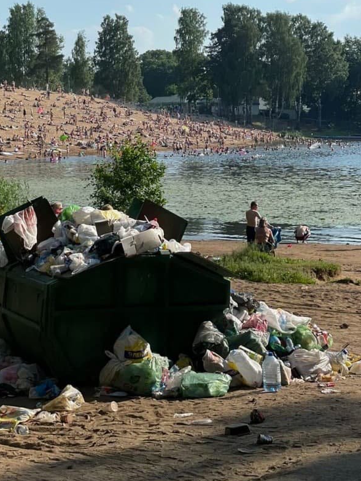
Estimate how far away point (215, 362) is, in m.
8.852
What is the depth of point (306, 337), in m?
9.672
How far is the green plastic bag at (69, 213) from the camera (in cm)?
1032.4
